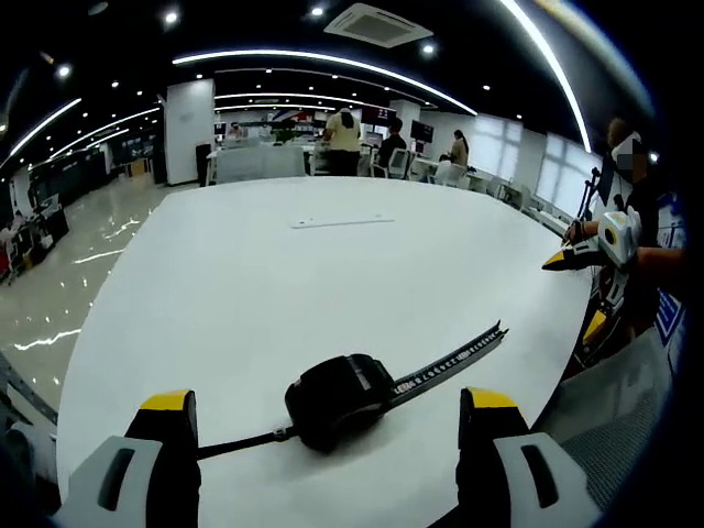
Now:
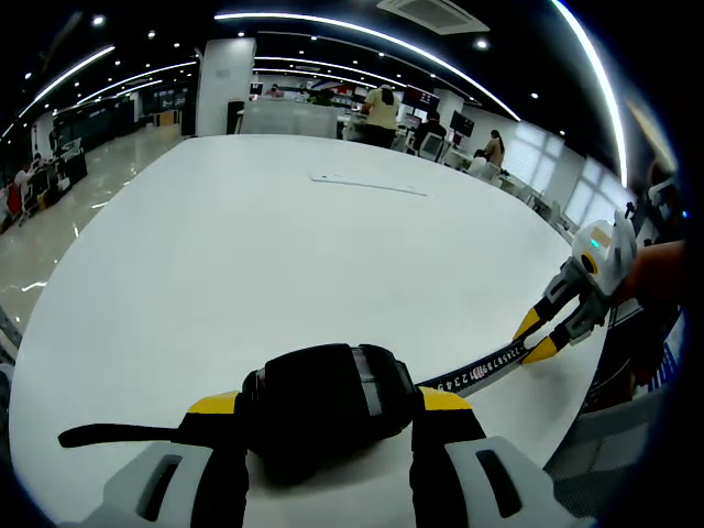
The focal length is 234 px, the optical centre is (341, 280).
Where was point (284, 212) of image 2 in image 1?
[277, 263]
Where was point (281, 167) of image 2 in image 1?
[263, 217]
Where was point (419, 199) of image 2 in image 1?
[390, 225]
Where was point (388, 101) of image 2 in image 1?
[349, 125]
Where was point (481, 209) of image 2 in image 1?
[449, 219]
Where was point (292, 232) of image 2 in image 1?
[287, 280]
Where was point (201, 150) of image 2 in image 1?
[184, 206]
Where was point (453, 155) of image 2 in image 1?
[418, 163]
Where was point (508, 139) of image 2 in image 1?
[469, 135]
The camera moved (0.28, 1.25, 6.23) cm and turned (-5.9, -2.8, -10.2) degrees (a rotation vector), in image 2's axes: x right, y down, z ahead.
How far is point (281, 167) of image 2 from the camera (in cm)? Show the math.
Match in image 1: (263, 217)
Lens distortion: too large to triangulate
Estimated depth ≈ 47.2 cm
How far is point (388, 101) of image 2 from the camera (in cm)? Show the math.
Match in image 1: (349, 125)
Lens distortion: too large to triangulate
Estimated depth ≈ 238.9 cm
